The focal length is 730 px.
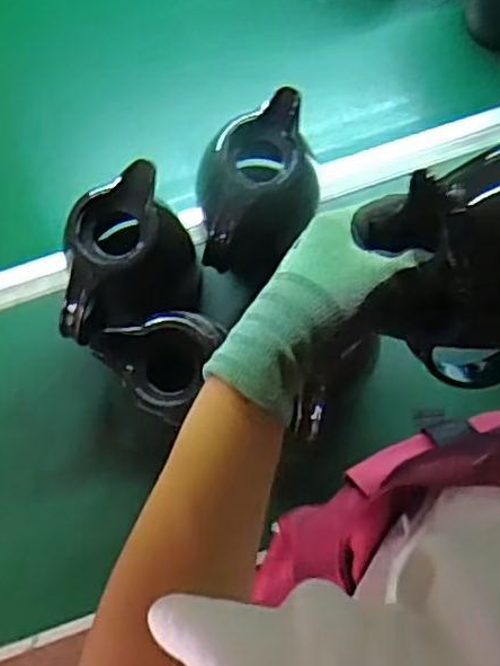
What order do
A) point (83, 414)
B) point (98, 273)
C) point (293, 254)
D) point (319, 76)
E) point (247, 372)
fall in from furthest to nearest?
point (319, 76) > point (83, 414) > point (98, 273) > point (293, 254) > point (247, 372)

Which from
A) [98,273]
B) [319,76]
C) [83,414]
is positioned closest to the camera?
[98,273]

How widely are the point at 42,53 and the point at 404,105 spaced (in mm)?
494

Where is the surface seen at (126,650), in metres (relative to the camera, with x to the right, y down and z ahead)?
(-0.054, 0.137, 0.330)

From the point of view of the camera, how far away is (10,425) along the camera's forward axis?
30.92 inches

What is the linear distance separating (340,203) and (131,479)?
378 millimetres

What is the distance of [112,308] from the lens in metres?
0.67

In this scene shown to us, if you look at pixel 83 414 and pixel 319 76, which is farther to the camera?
pixel 319 76

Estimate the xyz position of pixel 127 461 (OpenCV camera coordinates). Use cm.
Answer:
(-12.4, 12.9, 75.5)

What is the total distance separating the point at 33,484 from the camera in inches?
30.21

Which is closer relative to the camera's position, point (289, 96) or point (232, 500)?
point (232, 500)

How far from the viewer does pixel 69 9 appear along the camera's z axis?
934 millimetres

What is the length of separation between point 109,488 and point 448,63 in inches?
24.68

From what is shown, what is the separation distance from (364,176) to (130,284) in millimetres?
320

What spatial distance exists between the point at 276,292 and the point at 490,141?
1.827 feet

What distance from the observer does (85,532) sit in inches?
29.71

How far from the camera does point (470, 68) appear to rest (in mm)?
873

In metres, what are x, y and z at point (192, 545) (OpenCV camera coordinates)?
(-0.028, 0.101, 0.361)

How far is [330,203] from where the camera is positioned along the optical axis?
2.727 ft

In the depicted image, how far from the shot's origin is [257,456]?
0.39 metres

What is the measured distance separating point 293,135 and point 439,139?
267 millimetres

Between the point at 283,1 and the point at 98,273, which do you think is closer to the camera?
the point at 98,273

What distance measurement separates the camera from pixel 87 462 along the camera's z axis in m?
0.77
